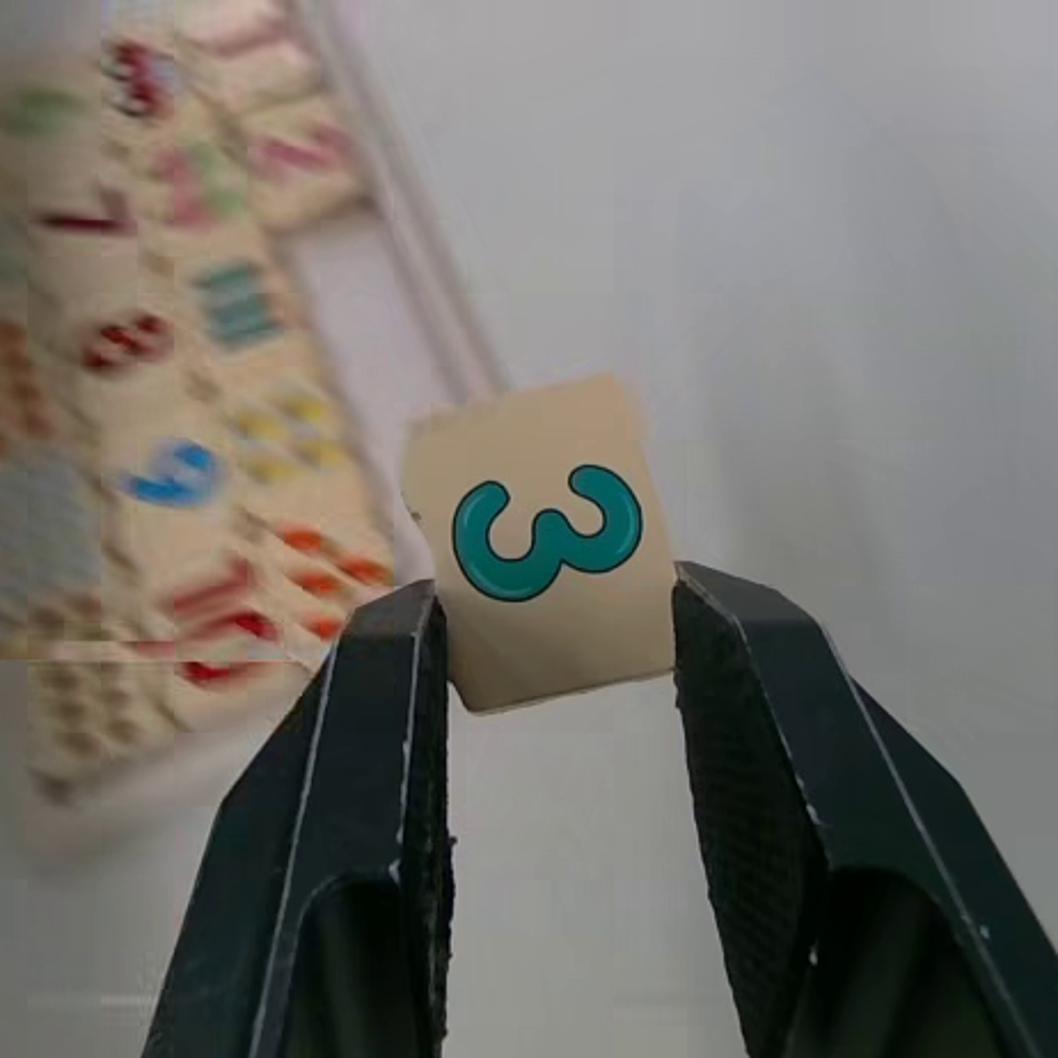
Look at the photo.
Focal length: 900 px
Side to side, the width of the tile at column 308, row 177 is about 2.7 cm.
